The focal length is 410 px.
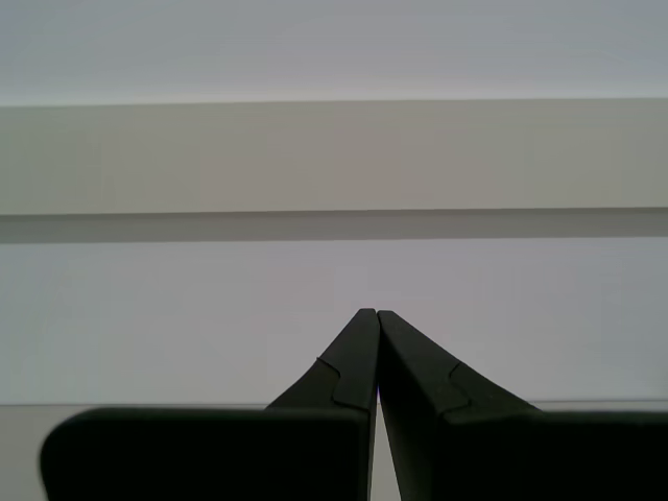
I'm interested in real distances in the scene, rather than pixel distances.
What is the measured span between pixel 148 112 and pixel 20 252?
226 mm

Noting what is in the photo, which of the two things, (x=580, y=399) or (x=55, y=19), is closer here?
(x=55, y=19)

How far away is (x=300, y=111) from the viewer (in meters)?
0.341

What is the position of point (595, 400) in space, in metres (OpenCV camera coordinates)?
(0.306, 0.178, 0.474)

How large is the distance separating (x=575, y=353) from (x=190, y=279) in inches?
16.97

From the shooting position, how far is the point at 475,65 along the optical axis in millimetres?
337

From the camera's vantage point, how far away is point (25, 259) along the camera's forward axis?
0.427m

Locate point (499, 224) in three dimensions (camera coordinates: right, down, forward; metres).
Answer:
(0.167, -0.023, 0.411)

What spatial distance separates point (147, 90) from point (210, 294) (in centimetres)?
20.7

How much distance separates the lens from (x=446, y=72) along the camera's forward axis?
1.112 ft

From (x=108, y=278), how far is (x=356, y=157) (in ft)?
0.956

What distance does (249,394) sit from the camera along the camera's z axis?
474 millimetres

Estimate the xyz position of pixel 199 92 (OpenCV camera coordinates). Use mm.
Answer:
(-112, -131, 343)

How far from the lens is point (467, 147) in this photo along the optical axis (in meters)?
0.355

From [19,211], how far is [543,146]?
473 mm

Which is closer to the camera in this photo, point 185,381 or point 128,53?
point 128,53

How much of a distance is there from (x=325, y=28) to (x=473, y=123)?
14.5cm

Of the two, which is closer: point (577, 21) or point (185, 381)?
point (577, 21)

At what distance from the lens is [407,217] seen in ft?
1.347

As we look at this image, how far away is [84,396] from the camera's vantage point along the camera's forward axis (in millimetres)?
477

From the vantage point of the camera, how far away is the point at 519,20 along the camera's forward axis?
328 millimetres
